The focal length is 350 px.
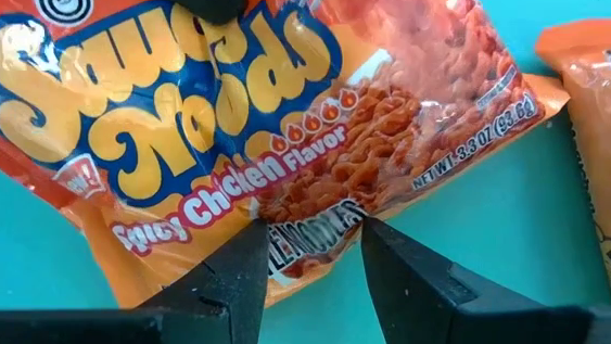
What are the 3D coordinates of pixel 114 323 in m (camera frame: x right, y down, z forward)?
(-0.018, 0.015, 0.033)

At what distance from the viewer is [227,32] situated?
0.290ft

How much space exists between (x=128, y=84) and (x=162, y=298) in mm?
55

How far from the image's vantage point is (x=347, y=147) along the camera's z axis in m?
0.094

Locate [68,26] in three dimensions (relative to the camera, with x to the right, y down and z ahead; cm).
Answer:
(-5.6, -3.4, 8.2)

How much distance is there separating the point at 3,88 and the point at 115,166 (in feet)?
0.097

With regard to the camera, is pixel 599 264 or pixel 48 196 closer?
pixel 48 196

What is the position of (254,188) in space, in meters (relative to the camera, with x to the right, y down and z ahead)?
(-0.014, 0.004, 0.095)

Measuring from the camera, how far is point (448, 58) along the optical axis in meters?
0.093

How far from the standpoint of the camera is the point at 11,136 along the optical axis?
0.081 m

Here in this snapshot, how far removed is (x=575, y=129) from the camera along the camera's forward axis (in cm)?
11.3

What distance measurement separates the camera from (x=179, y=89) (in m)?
0.090

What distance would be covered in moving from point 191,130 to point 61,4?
0.041 m

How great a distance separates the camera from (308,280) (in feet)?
0.338

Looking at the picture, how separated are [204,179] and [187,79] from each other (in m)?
0.026

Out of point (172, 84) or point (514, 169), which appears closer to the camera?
point (172, 84)

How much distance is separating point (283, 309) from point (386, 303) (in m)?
0.045

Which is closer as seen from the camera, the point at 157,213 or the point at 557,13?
the point at 157,213

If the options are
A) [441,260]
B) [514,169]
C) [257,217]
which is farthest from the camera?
[514,169]

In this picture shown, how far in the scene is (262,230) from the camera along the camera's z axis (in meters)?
0.093

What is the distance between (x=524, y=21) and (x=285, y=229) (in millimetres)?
112

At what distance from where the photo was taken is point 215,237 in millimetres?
96

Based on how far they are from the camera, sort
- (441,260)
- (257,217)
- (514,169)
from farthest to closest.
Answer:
(514,169) → (257,217) → (441,260)
